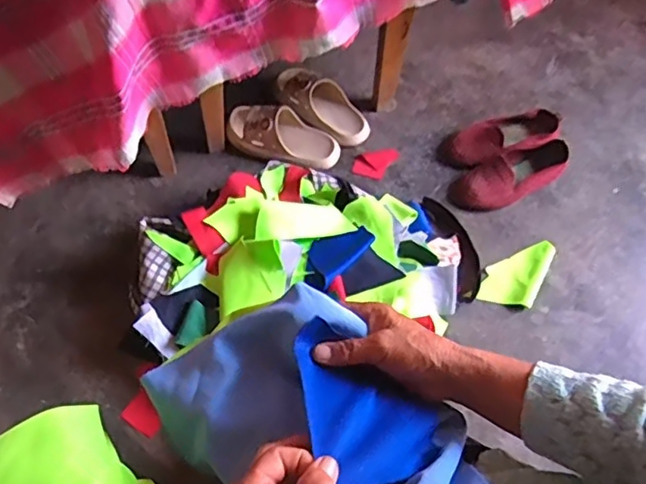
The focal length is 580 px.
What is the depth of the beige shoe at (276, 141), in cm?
110.3
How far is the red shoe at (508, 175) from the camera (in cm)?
107.8
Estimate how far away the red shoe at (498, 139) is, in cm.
111.3
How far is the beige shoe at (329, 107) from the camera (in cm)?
114.7
